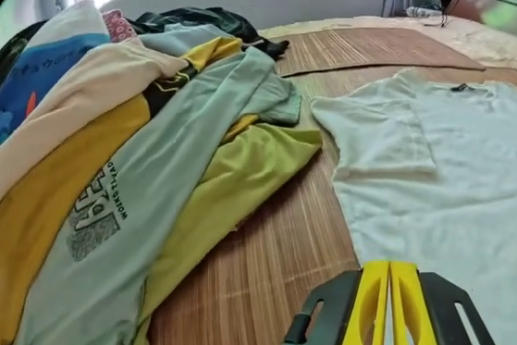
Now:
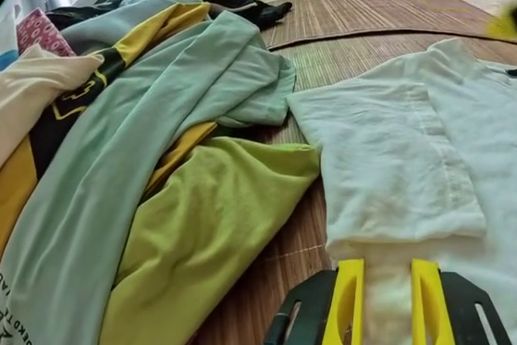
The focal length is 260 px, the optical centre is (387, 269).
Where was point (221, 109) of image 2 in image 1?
[260, 109]
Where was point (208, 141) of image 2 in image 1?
[256, 124]
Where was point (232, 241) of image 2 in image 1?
[273, 171]
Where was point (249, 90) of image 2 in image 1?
[274, 101]
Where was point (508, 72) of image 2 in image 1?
[450, 89]
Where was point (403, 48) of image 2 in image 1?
[375, 76]
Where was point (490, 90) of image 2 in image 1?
[435, 101]
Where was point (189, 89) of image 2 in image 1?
[240, 93]
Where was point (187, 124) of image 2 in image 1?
[243, 113]
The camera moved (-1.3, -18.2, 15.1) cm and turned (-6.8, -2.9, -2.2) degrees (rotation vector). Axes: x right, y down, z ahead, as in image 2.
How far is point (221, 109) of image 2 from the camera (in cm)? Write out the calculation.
Same point in image 1: (260, 109)
Lens distortion: too large to triangulate
Depth ≈ 25.1 cm
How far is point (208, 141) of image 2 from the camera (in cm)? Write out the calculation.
Same point in image 1: (256, 124)
Lens distortion: too large to triangulate
Depth ≈ 23.9 cm
